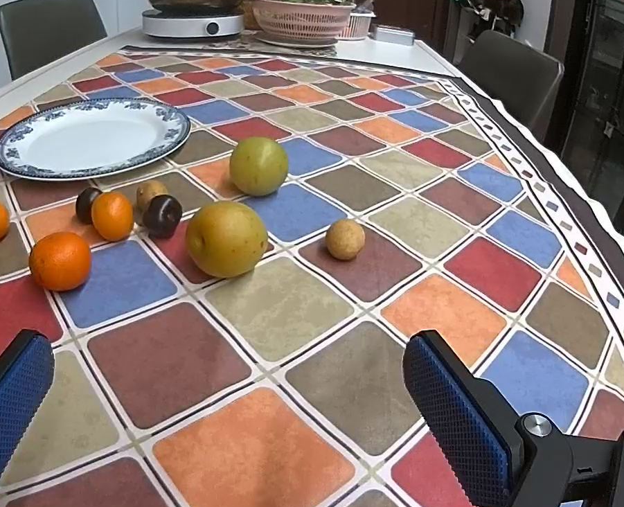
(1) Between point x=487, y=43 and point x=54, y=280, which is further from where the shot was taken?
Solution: Point x=487, y=43.
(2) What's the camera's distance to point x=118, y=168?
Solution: 0.338 meters.
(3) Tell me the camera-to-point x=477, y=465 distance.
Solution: 0.075 meters.
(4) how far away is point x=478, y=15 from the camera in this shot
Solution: 1.850 meters.
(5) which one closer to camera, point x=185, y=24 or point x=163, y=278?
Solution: Point x=163, y=278.
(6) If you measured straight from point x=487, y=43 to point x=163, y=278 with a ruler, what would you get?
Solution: 0.956 meters.
